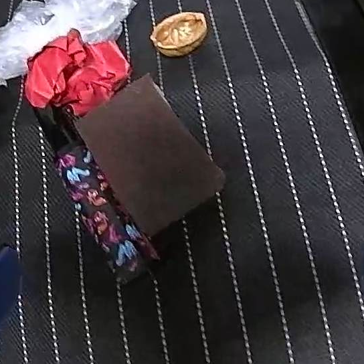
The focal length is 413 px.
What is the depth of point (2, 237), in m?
0.23
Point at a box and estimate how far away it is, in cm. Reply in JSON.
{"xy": [116, 224], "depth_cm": 19.6}
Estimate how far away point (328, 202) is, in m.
0.21
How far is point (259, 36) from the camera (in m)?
0.26
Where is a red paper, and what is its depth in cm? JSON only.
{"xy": [74, 73], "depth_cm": 22.2}
